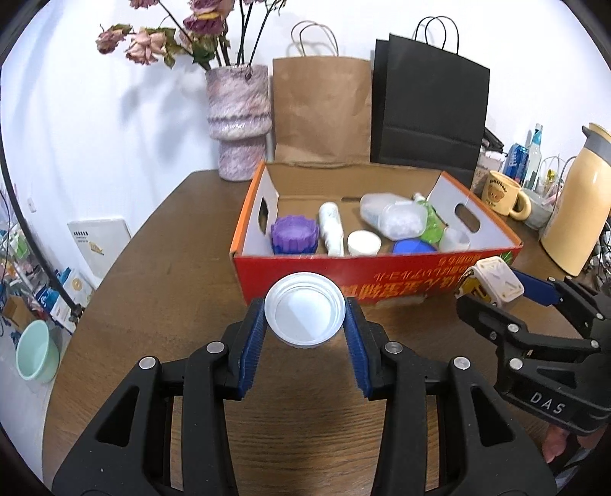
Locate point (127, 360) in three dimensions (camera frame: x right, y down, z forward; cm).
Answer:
(-16.8, 11.4, 15.5)

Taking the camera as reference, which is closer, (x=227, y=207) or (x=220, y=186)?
(x=227, y=207)

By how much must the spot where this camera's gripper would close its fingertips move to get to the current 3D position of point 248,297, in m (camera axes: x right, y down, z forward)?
(-0.050, 0.016, 0.077)

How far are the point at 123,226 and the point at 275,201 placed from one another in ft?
2.151

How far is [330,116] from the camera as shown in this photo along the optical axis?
1.385ft

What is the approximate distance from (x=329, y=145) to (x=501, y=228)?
355mm

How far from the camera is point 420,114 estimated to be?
0.371 metres

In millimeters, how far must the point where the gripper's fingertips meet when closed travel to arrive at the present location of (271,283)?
70

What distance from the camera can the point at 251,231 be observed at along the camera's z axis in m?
0.224

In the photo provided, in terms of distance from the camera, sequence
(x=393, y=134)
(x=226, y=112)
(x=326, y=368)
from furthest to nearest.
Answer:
(x=393, y=134), (x=226, y=112), (x=326, y=368)

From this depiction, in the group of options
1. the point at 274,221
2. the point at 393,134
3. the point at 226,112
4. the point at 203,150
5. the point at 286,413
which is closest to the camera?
the point at 286,413

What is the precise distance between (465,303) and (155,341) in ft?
0.845

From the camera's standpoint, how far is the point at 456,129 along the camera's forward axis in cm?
37.8

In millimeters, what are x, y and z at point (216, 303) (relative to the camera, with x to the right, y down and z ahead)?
(-89, 63, 223)

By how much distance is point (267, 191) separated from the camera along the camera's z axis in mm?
328

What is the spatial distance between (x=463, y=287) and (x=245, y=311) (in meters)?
0.191

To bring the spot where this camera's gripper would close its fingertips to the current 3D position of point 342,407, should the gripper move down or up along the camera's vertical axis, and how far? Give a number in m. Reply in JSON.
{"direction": "down", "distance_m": 0.091}

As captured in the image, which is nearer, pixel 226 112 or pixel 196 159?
pixel 226 112

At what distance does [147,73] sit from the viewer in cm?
37.8

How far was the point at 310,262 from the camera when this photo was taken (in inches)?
7.09

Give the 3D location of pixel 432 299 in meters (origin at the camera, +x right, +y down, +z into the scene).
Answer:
(0.141, 0.064, 0.226)

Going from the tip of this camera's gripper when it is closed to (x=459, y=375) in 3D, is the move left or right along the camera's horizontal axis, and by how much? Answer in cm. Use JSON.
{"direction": "right", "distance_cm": 5.0}

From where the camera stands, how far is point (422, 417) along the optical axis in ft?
0.133

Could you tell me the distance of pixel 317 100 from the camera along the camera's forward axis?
409 mm

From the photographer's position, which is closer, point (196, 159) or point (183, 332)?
point (183, 332)

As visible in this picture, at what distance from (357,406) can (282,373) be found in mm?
66

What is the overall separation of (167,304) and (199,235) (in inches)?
4.93
